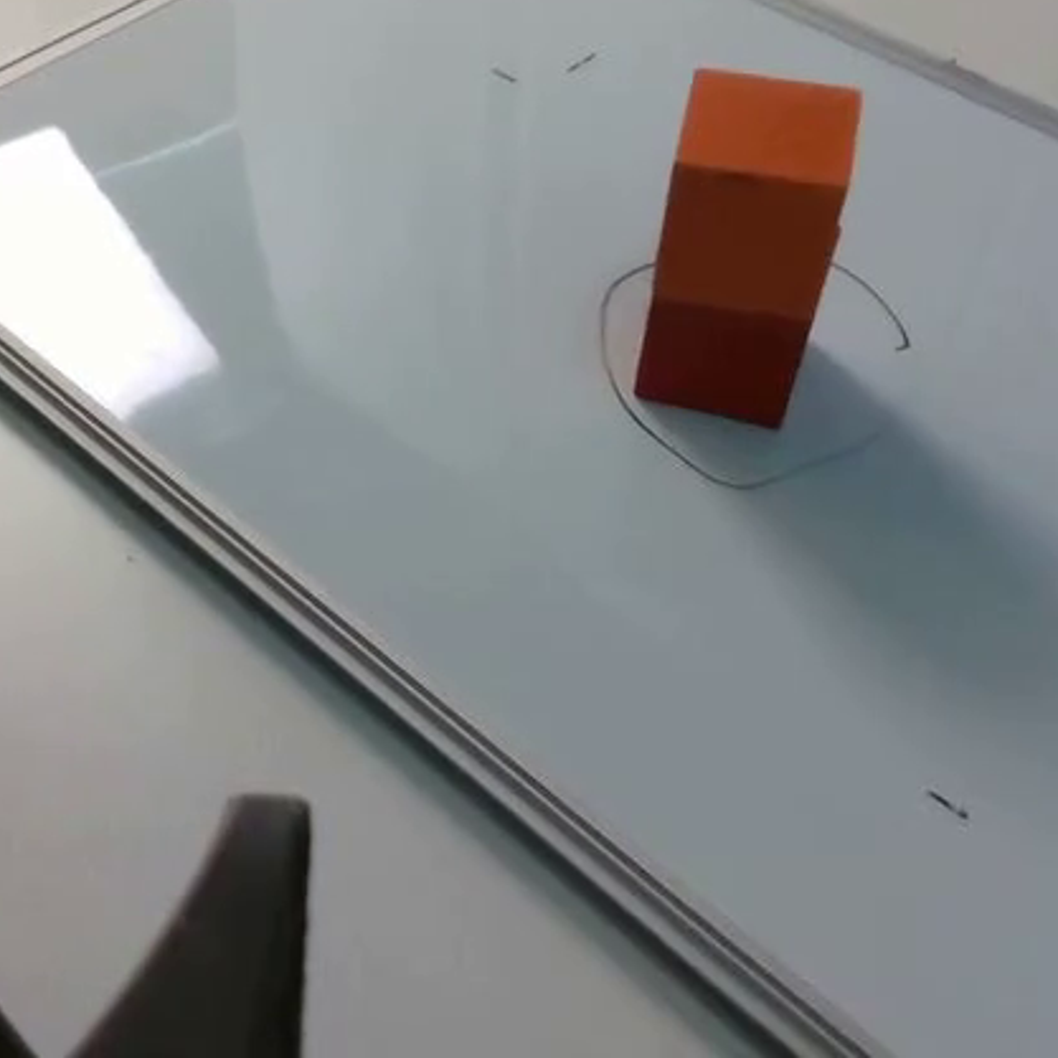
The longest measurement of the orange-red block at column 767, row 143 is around 11 centimeters.
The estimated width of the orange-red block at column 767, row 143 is 5 centimeters.
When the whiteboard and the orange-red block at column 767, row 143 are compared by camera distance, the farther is the whiteboard.
